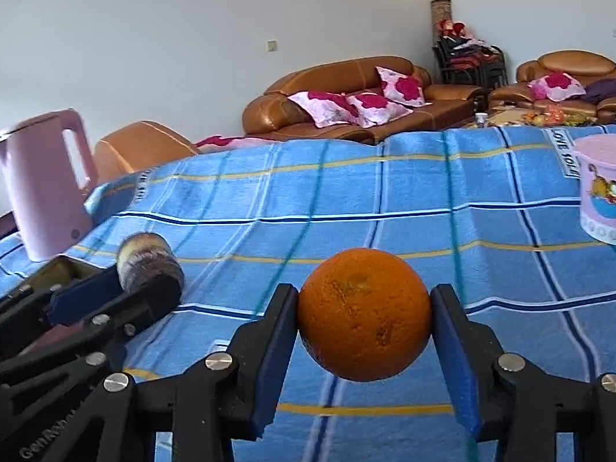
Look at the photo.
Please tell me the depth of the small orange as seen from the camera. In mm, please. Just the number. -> 102
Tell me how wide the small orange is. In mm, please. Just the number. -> 42
